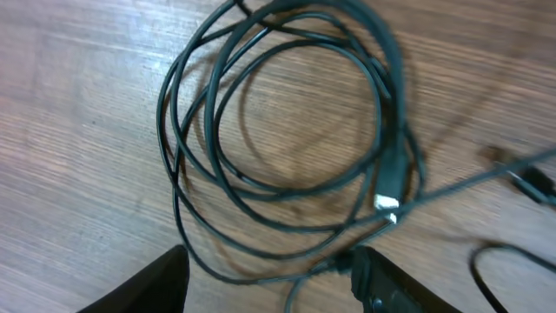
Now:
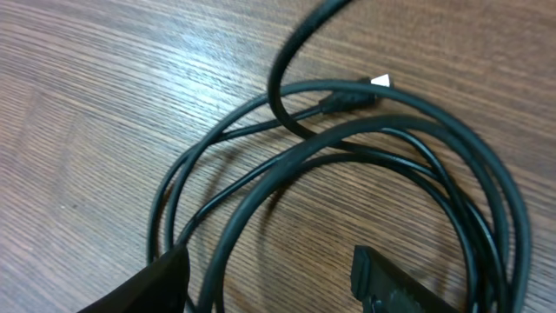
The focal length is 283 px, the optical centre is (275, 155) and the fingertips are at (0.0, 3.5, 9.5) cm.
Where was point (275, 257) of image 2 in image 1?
[252, 125]
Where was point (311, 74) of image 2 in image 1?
out of view
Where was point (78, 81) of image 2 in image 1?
[76, 21]
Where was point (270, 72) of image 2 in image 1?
out of view
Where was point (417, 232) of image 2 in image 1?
[345, 88]
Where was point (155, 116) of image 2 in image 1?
[147, 39]
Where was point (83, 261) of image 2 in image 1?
[110, 162]
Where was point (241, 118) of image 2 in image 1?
[214, 23]
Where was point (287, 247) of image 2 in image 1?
[260, 116]
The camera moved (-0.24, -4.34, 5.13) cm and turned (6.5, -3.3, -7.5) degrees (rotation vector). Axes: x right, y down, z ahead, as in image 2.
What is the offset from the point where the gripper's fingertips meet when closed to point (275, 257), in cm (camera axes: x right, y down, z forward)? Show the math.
In image 1: (252, 125)
Lens distortion: small
Without the rotation = (252, 125) rotated by (-6.5, 3.3, 7.5) degrees = (270, 156)
Parallax in y = 156 − 257 = -101 px
Pixels from centre = 156 − 155 = 1 px
Depth = (focal length × move down − pixels from centre × move ahead) / parallax = (283 × (-4.34) − 1 × 5.13) / (-101) = (-1228.22 − 5.13) / (-101) = -1233.35 / (-101) = 12.2 cm
Right of the camera = (x − centre x) × depth / focal length = (275 − 275) × 12.2 / 283 = 0.0 cm
Down from the camera = (y − centre y) × depth / focal length = (257 − 155) × 12.2 / 283 = 4.4 cm
Offset = (right, down, depth) − fingertips = (0.0, 4.4, 12.2) − (0.0, 3.5, 9.5) = (0.0, 0.9, 2.7) cm
Would the fingertips close on that exact spot? no
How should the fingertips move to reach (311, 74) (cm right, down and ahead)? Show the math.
In image 1: out of view, so can't triangulate
Depth ≈ 12.2 cm
Right of the camera = (x − centre x) × depth / focal length = (311 − 275) × 12.2 / 283 = 1.6 cm
Down from the camera = (y − centre y) × depth / focal length = (74 − 155) × 12.2 / 283 = -3.5 cm
Offset = (right, down, depth) − fingertips = (1.6, -3.5, 12.2) − (0.0, 3.5, 9.5) = (1.6, -7.0, 2.7) cm
Would the fingertips close on that exact spot? no
